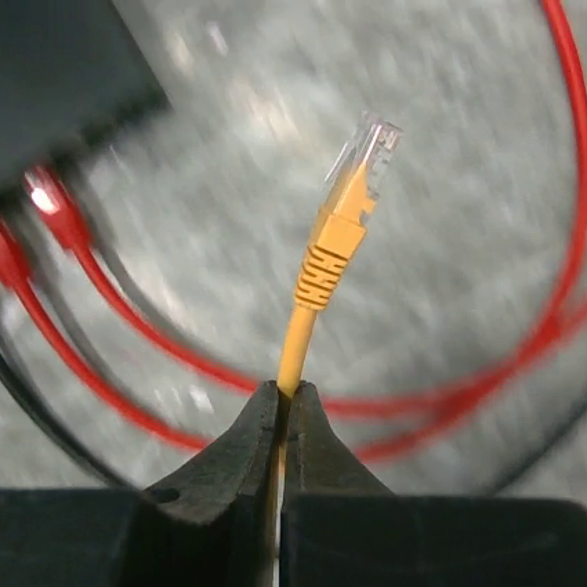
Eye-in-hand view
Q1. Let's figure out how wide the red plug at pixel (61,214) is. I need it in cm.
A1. 1.4 cm

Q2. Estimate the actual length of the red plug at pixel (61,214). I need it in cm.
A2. 3.4 cm

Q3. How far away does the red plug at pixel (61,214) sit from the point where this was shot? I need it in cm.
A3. 20.5 cm

